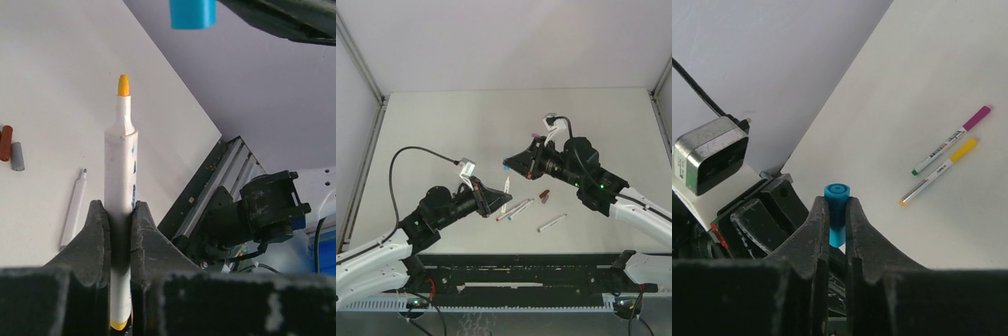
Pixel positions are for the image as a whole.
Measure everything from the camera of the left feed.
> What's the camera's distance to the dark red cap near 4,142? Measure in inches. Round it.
The camera is 13 inches from the dark red cap near 4,142.
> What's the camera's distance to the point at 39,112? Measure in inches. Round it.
The camera is 15 inches from the point at 39,112.
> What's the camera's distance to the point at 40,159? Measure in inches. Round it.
The camera is 14 inches from the point at 40,159.
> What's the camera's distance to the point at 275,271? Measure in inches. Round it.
The camera is 23 inches from the point at 275,271.
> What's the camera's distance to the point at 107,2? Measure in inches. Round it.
The camera is 25 inches from the point at 107,2.
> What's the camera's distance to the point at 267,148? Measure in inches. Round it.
The camera is 30 inches from the point at 267,148.
